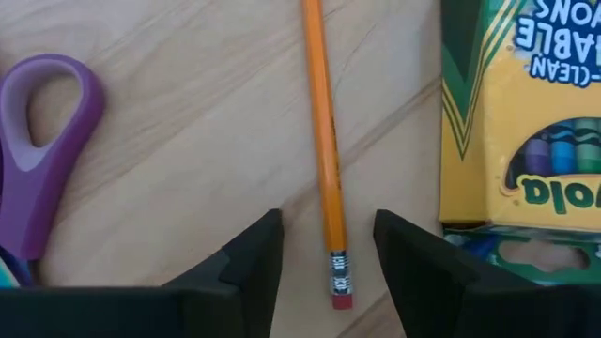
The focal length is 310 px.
Q1. Forward gap along the tool axis between gripper tips and the orange pencil at x=323, y=141?
A1. 8 millimeters

Q2. Find the left/right offset of the orange pencil at x=323, y=141 relative to the tips of the gripper.
A2. 3 millimeters left

